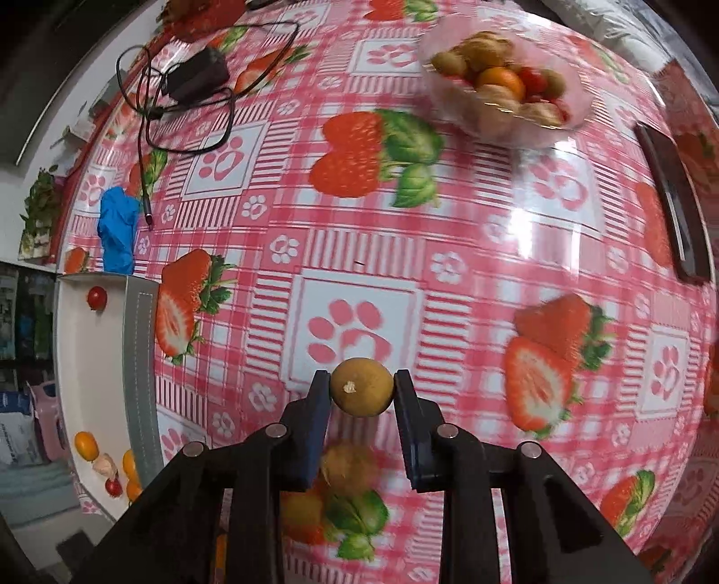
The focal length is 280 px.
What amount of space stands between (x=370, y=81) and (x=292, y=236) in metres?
0.151

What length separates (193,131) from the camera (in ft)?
0.669

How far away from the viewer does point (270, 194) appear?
0.177m

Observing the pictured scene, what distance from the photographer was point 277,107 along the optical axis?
0.609ft

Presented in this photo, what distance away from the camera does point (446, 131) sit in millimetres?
161

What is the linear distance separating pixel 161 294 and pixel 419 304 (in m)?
0.203

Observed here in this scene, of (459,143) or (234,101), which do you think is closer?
(459,143)

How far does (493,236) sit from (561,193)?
7.0 cm

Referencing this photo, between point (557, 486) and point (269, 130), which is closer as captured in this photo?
point (557, 486)

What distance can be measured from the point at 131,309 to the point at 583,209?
0.333m

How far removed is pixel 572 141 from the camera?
14.4 centimetres

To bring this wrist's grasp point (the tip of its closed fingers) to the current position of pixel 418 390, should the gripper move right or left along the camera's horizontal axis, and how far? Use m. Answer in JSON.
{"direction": "right", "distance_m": 0.031}

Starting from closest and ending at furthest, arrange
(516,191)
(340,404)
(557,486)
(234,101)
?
1. (557,486)
2. (340,404)
3. (516,191)
4. (234,101)

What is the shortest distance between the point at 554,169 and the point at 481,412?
0.572 feet

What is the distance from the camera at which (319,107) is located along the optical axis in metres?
0.179

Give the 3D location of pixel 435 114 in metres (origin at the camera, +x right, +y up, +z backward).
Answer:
(0.054, 0.141, -0.163)

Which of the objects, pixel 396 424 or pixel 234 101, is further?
pixel 234 101

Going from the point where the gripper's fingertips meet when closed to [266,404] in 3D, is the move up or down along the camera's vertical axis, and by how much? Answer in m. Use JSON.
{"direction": "down", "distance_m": 0.027}

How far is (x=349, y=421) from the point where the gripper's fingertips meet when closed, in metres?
0.043

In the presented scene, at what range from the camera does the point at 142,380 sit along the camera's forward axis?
0.531ft

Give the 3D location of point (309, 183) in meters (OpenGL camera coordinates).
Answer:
(-0.036, 0.083, -0.173)

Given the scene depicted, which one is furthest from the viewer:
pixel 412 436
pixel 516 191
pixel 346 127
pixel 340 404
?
pixel 346 127

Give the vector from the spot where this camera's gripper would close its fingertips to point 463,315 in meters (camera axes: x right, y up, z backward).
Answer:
(0.057, 0.031, -0.021)

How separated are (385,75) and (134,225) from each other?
0.887 feet

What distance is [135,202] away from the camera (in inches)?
7.94

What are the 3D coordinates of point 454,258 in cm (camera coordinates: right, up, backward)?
(5.4, 2.8, -15.4)

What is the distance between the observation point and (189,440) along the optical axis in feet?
0.573
